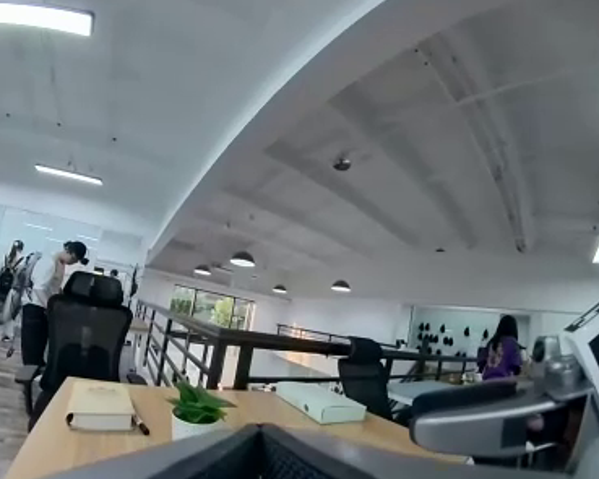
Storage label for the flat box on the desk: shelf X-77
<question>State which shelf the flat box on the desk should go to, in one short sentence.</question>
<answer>The flat box should go to shelf X-77.</answer>
<question>What's the 3D distance the plant at (x=197, y=408) to the point at (x=323, y=172) (feet)? Just the number.</question>
<answer>14</answer>
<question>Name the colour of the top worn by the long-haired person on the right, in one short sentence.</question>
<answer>The top is purple.</answer>
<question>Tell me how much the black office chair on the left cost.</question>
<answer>Can't tell from the photo.</answer>
<question>How far back from the lens is the point at (x=294, y=112) (feet)? Just the number.</question>
<answer>4</answer>
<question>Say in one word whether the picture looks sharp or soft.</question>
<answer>Soft</answer>
